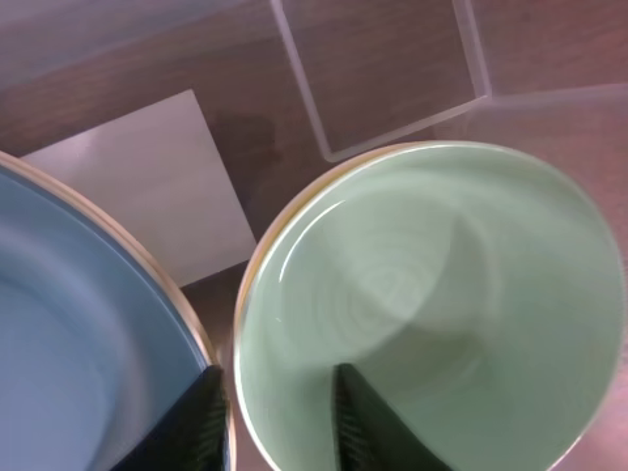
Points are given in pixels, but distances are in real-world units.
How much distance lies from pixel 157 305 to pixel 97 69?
0.318 feet

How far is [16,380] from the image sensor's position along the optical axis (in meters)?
0.148

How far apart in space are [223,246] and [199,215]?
0.016 m

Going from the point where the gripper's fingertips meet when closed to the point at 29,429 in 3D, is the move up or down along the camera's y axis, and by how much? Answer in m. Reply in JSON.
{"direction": "down", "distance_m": 0.039}

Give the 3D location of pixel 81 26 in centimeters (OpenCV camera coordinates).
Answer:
(-8.5, -7.7, 14.9)

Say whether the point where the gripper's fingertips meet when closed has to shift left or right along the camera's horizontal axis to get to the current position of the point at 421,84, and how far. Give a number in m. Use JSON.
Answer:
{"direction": "right", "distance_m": 0.052}

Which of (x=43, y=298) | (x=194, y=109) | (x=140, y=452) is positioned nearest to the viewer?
(x=140, y=452)

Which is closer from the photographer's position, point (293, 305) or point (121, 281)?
point (121, 281)

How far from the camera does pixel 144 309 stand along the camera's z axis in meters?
0.123

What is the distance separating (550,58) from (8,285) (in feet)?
0.770

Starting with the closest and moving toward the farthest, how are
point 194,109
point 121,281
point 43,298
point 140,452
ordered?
point 140,452 → point 121,281 → point 43,298 → point 194,109

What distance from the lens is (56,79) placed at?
151 millimetres

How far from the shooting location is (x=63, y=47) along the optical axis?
0.489ft

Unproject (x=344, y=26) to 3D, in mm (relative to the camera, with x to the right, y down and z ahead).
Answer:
(12, -83, 169)

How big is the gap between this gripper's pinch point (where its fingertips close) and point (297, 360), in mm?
69

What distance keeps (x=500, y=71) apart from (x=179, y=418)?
0.187 metres

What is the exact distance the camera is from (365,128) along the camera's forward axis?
17.9cm

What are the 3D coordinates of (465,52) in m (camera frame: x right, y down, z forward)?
(0.063, -0.077, 0.182)

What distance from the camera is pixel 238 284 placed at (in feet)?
0.588

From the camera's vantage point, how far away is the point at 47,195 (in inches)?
4.01

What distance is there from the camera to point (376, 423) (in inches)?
2.64

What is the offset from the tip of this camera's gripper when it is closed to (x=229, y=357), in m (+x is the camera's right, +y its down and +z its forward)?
(-0.030, 0.020, 0.090)

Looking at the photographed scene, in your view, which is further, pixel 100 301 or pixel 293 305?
pixel 293 305

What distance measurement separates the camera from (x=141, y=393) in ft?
0.478

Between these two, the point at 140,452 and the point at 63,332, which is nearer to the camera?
the point at 140,452

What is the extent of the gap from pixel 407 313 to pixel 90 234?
11.8cm

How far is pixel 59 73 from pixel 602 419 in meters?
0.306
